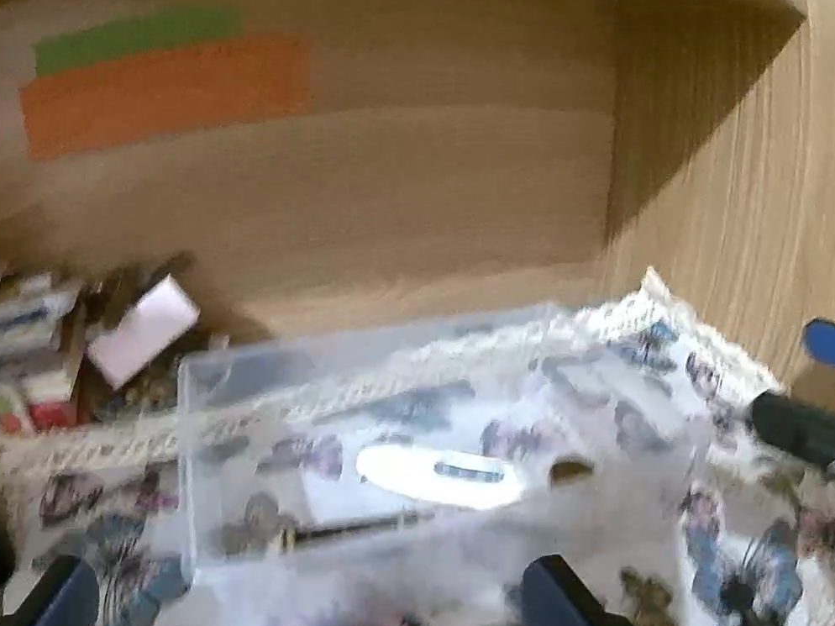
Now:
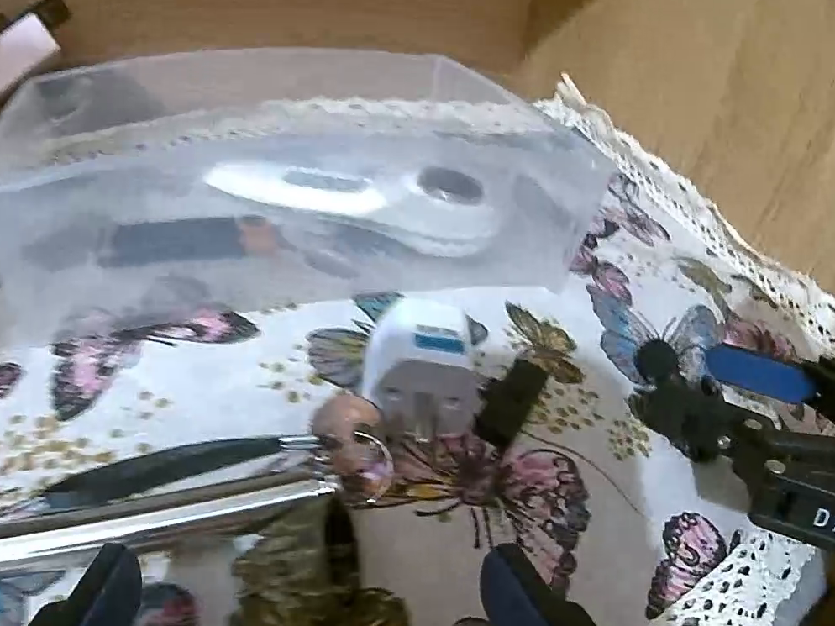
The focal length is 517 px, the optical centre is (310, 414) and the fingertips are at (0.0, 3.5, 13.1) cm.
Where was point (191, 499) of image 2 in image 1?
out of view
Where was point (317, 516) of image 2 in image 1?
out of view
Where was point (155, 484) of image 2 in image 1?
out of view
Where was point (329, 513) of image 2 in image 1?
out of view
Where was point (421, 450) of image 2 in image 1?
out of view
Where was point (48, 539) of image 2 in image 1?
out of view
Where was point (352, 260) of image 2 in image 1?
[498, 550]
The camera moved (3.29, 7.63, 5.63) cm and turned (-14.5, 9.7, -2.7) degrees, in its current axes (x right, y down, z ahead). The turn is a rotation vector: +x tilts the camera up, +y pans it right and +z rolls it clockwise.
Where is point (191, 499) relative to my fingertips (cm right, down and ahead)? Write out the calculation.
In image 1: out of view, so can't triangulate
Depth ~ 13.7 cm
Right of the camera = (x - centre x) * depth / focal length = (191 - 310) * 13.7 / 517 = -3.2 cm
Down from the camera = (y - centre y) * depth / focal length = (499 - 414) * 13.7 / 517 = 2.3 cm
Offset = (right, down, depth) - fingertips = (-3.2, 2.3, 13.7) - (0.0, 3.5, 13.1) = (-3.2, -1.2, 0.6) cm
Between the fingers? maybe
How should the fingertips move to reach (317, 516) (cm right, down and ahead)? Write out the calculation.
In image 1: out of view, so can't triangulate
Depth ~ 13.6 cm
Right of the camera = (x - centre x) * depth / focal length = (317 - 310) * 13.6 / 517 = 0.2 cm
Down from the camera = (y - centre y) * depth / focal length = (516 - 414) * 13.6 / 517 = 2.7 cm
Offset = (right, down, depth) - fingertips = (0.2, 2.7, 13.6) - (0.0, 3.5, 13.1) = (0.2, -0.8, 0.5) cm
Between the fingers? maybe
